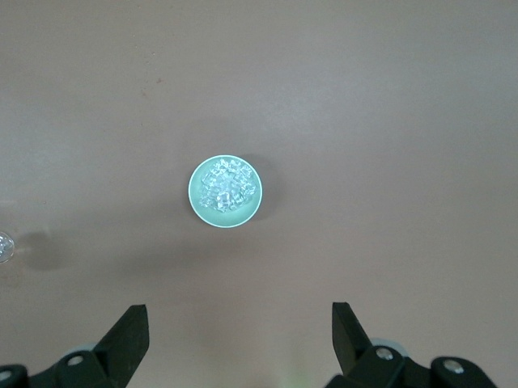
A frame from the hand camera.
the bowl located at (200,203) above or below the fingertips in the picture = above
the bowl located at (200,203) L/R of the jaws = left
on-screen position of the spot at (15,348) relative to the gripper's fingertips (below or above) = below
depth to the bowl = 59.2 cm
